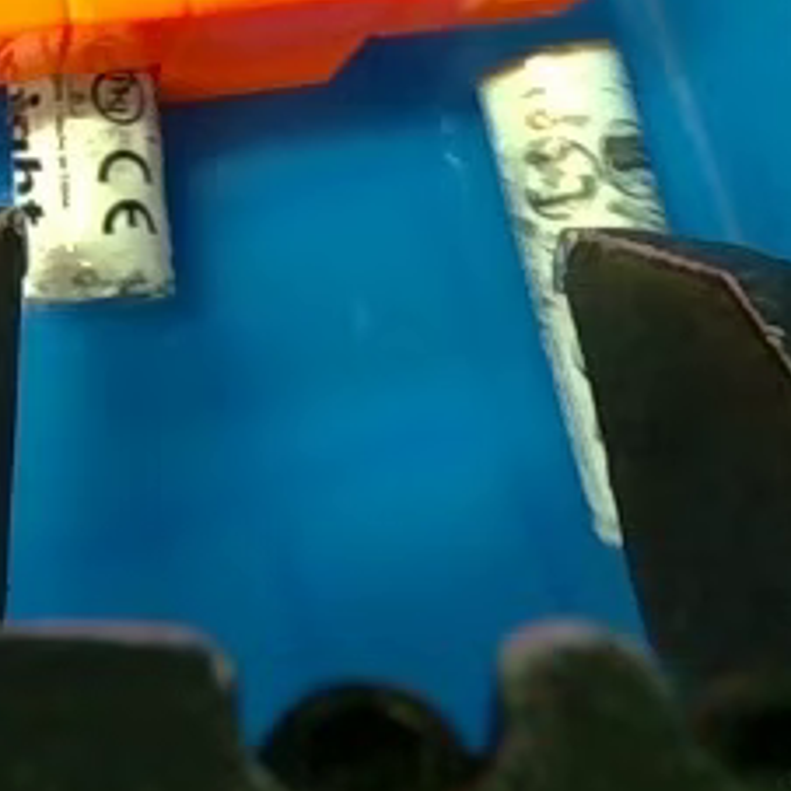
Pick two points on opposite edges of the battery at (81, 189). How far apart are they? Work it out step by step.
Real size ≈ 1.3 cm
Edges: (15, 195), (161, 182)
Apparent size = √((161 − 15)² + (195 − 182)²) = 147 px
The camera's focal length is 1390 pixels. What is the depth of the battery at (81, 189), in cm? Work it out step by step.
Depth = focal length × real size ÷ apparent size = 1390 × 1.3 ÷ 147 = 12.3 cm
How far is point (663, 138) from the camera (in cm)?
13.7
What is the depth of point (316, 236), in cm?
13.1
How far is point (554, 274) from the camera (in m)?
0.127
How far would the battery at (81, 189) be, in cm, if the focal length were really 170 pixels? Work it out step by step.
Depth = focal length × real size ÷ apparent size = 170 × 1.3 ÷ 147 = 1.5 cm
